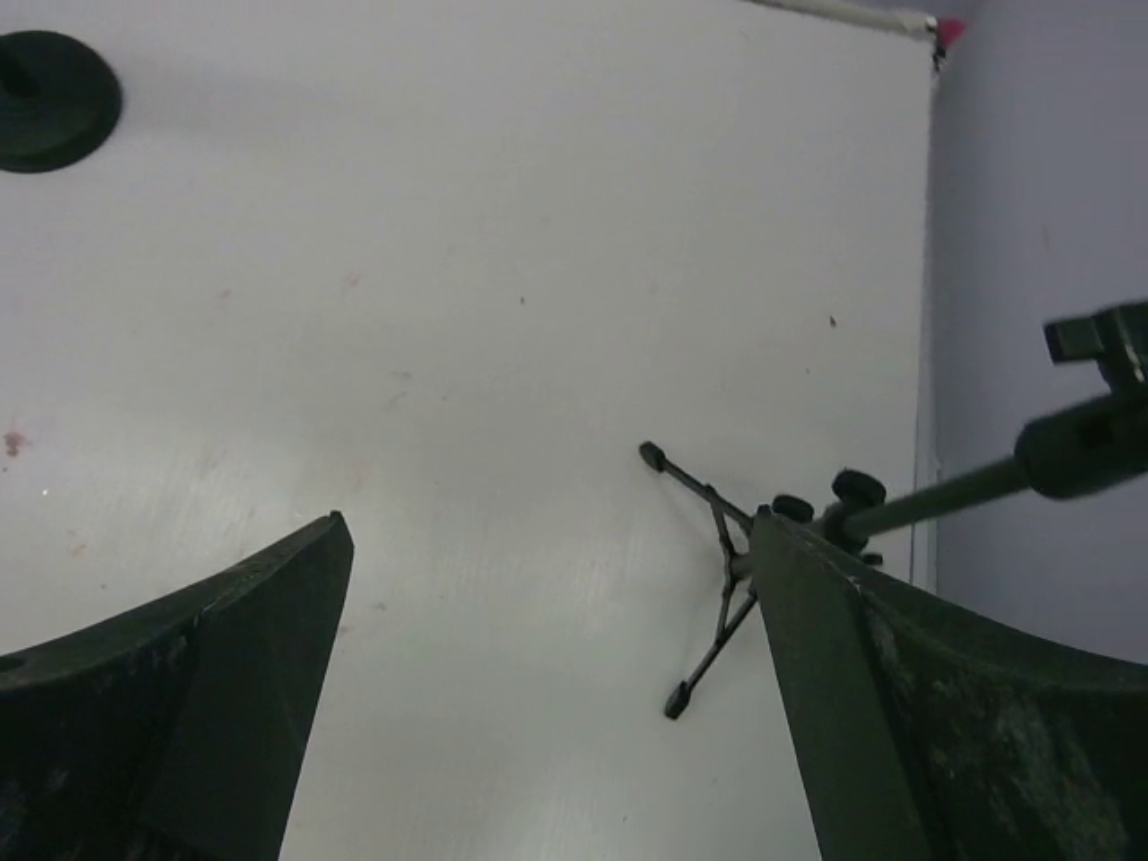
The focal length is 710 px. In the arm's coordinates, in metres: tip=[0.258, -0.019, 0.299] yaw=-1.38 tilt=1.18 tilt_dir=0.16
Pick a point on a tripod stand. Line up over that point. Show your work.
Tripod stand: pixel (1082, 449)
Where the gripper would land: (534, 612)
Error right in the image ≈ 0.122 m
Error up in the image ≈ 0.018 m
Image right, in the arm's axes = (cos(yaw), sin(yaw)) = (cos(-1.38), sin(-1.38)) = (0.190, -0.982)
Image up, in the arm's axes = (-sin(yaw), cos(yaw)) = (0.982, 0.190)
Move = error right × image right + error up × image up = 0.122 × (0.190, -0.982) + 0.018 × (0.982, 0.190) = (0.041, -0.116) m
New position = tip + move = (0.258, -0.019) + (0.041, -0.116) = (0.299, -0.135) m
Length of the move = √(0.041² + (-0.116)²) = 0.123 m
Lined up already (within 0.02 m)? 0.123 ≥ 0.02, so no
